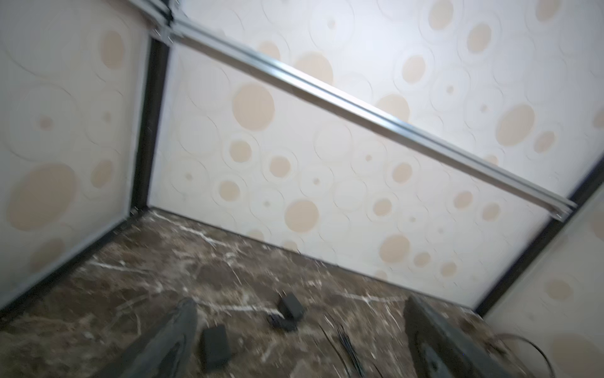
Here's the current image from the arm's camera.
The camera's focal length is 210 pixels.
[request] Taking the camera as the origin, where is the black adapter? Express it as x, y, z in m along x right, y forward, z up.
[reply] (-0.015, 0.428, -0.222)
